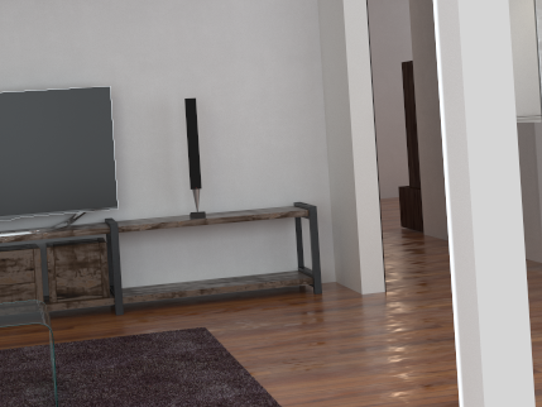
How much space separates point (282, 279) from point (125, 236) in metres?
0.95

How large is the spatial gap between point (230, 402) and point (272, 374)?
498 millimetres

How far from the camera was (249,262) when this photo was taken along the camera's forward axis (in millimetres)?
6814

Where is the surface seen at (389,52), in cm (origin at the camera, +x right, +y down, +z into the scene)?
(136, -173, 1275)

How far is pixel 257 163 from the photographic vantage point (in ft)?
22.3

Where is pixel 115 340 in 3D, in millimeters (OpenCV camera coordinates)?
(-743, 651, 5467)

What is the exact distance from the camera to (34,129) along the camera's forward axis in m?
6.29

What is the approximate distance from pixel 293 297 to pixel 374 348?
59.6 inches

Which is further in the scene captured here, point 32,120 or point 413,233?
point 413,233

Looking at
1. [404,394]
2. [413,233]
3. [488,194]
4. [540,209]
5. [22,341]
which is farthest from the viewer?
[413,233]

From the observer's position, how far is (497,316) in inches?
70.7

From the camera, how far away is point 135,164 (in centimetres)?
662

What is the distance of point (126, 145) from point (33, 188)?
0.62m

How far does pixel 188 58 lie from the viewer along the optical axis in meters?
6.65

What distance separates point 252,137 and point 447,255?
182cm

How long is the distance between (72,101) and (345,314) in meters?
1.95

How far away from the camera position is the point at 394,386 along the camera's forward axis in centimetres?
431

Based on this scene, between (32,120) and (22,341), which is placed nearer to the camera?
(22,341)

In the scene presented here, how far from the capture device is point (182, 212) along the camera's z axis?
6.71 m

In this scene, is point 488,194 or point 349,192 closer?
point 488,194

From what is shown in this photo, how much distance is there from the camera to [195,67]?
6.66 meters

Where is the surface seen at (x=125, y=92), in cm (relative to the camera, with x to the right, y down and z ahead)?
(-86, -65, 658)

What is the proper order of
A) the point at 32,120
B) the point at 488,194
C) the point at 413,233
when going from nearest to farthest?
the point at 488,194 < the point at 32,120 < the point at 413,233
